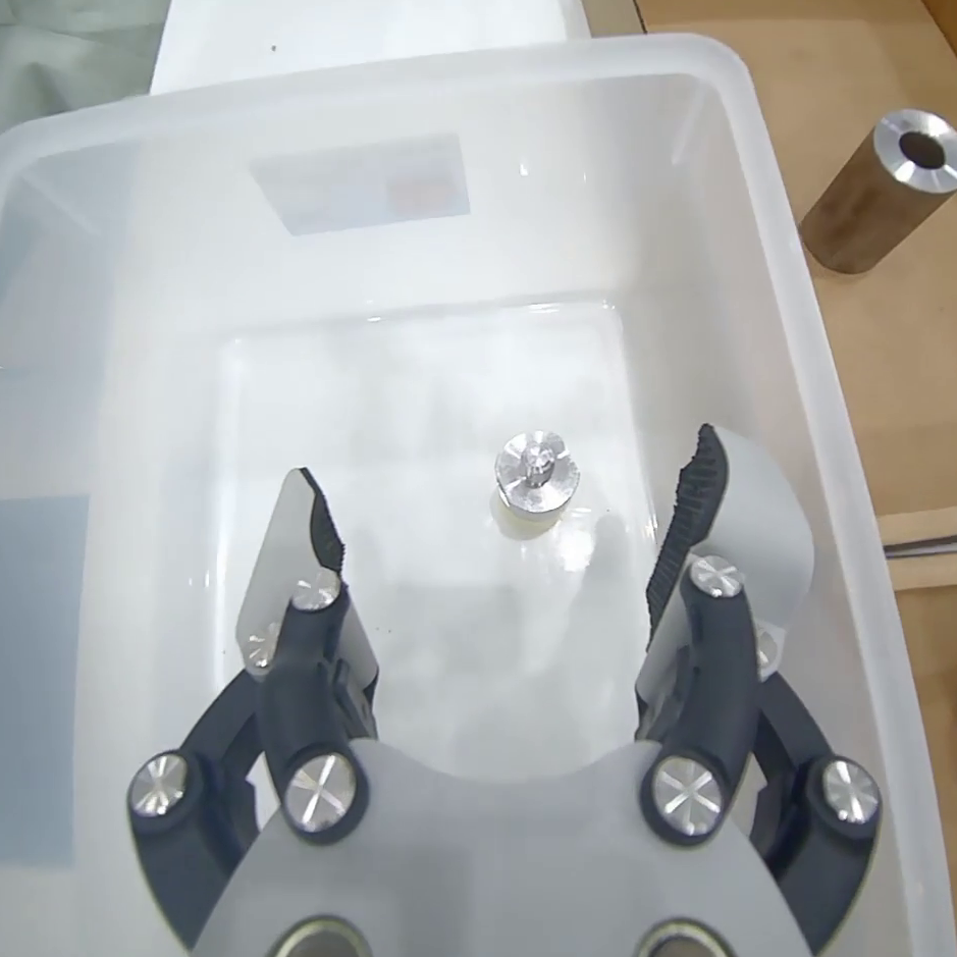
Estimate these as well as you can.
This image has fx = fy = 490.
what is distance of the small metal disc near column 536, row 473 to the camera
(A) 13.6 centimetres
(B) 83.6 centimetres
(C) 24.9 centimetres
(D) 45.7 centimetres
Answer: A
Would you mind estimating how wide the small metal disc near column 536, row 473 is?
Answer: 2.2 centimetres
